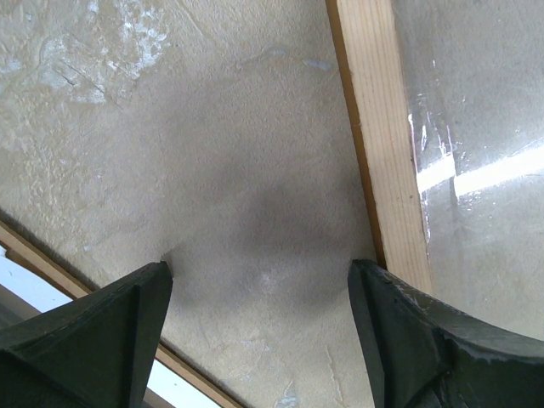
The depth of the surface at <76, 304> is 3.8in.
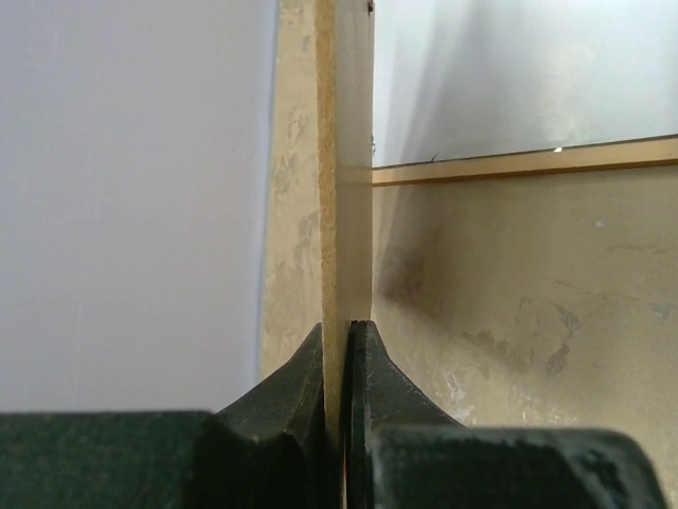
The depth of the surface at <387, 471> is 1.2in.
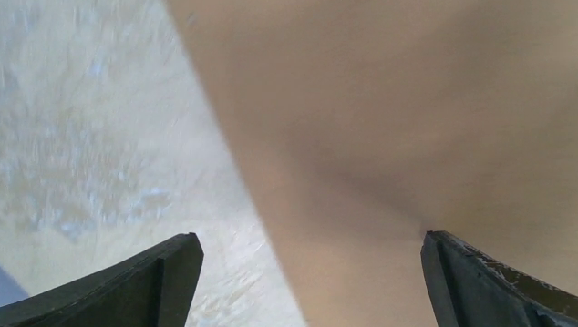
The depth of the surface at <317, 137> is 7.7in.
